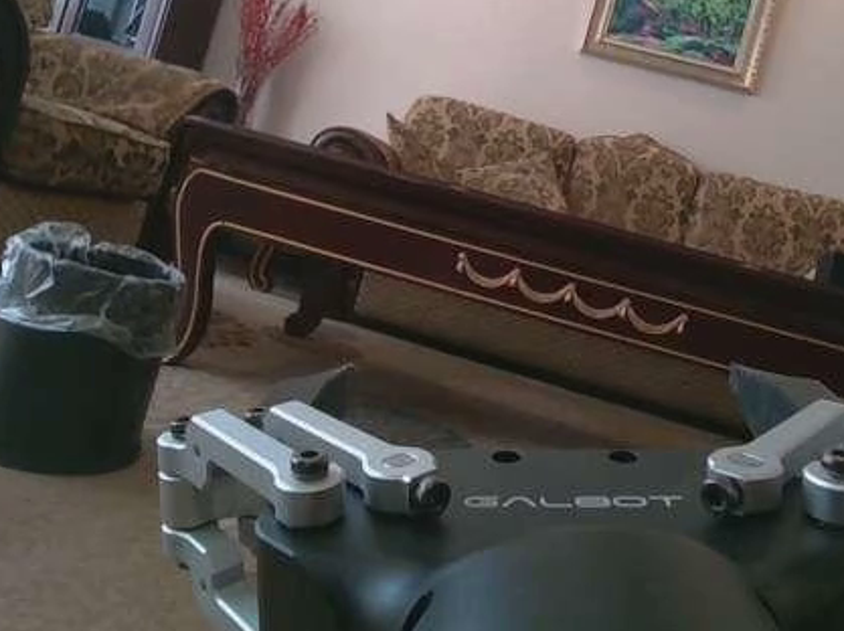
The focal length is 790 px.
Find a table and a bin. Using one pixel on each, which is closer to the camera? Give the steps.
Table: pixel (557, 278), depth ≈ 151.1 cm
Bin: pixel (67, 346), depth ≈ 96.5 cm
Compare the depths: 96.5 < 151.1
Answer: bin
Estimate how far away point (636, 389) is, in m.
2.573
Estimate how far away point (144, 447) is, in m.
1.135
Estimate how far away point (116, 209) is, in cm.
208.9
